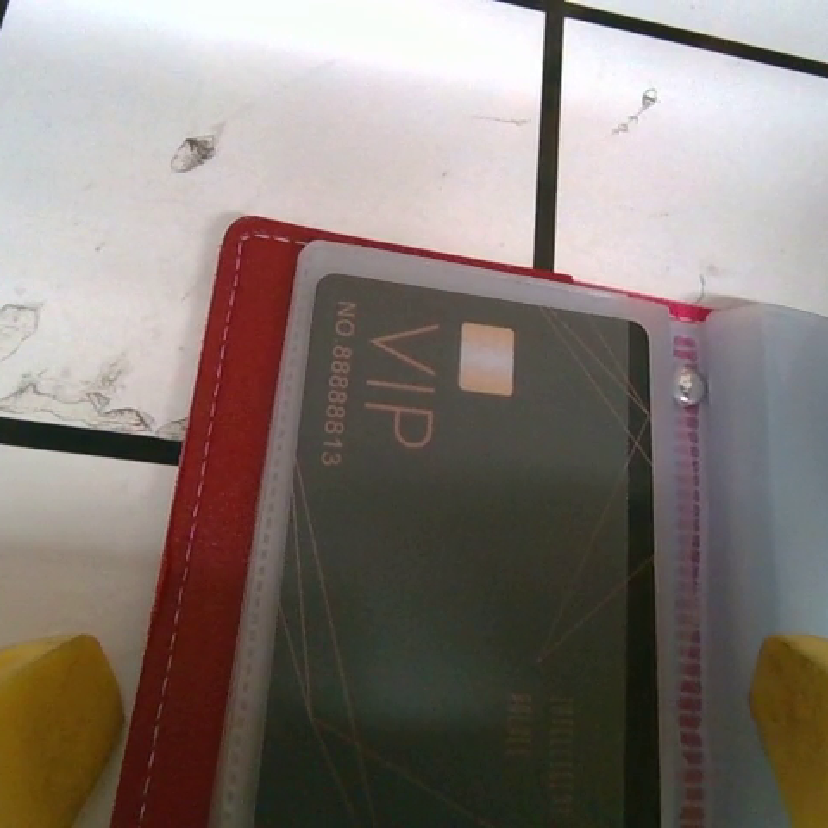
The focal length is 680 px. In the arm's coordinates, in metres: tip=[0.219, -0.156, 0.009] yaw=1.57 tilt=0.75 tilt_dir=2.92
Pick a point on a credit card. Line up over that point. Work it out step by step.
Credit card: at (463, 680)
Where the gripper would land: (426, 666)
Offset right in the picture ≈ 0.004 m
Offset up in the picture ≈ -0.001 m
Picture right, in the arm's axes = (cos(yaw), sin(yaw)) = (cos(1.57), sin(1.57)) = (0.001, 1.000)
Picture up, in the arm's axes = (-sin(yaw), cos(yaw)) = (-1.000, 0.001)
Move = offset right × picture right + offset up × picture up = 0.004 × (0.001, 1.000) + (-0.001) × (-1.000, 0.001) = (0.001, 0.004) m
Goal = tip + move = (0.219, -0.156) + (0.001, 0.004) = (0.220, -0.152) m
Distance to move = √(0.001² + 0.004²) = 0.004 m
Lined up to begin with (within 0.02 m)? 0.004 < 0.02, so yes
